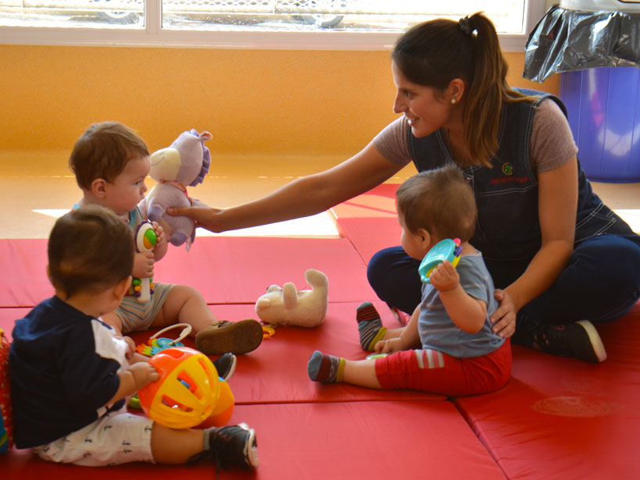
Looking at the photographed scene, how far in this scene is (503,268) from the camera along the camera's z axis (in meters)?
2.10

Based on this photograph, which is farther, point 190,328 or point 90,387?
point 190,328

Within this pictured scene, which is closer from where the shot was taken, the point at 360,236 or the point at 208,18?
the point at 360,236

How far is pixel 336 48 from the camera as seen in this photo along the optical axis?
4.36 m

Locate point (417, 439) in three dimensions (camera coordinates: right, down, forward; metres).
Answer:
(0.21, 0.43, 1.66)

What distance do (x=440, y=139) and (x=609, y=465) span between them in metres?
0.94

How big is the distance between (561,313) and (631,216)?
5.28ft

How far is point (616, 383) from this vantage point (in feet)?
6.23

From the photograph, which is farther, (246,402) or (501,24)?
(501,24)

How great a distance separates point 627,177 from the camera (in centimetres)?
403

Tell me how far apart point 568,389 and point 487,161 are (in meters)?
0.60

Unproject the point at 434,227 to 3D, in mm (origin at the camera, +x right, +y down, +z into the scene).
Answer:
(265, -29, 1776)

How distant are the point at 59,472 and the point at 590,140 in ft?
10.7

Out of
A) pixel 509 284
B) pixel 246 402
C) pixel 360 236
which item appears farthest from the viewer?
pixel 360 236

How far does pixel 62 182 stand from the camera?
3.87 meters

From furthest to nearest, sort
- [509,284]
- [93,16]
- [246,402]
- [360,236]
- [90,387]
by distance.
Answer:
[93,16]
[360,236]
[509,284]
[246,402]
[90,387]

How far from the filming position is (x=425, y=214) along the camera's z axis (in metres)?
1.77

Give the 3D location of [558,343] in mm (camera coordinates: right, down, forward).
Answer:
(633, 274, 2031)

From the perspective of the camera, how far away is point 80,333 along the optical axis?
1.45 metres

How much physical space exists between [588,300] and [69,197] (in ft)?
8.15

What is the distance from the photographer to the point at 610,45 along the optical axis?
12.1 feet

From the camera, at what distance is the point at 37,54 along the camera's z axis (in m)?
4.17

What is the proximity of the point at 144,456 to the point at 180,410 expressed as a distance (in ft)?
0.37
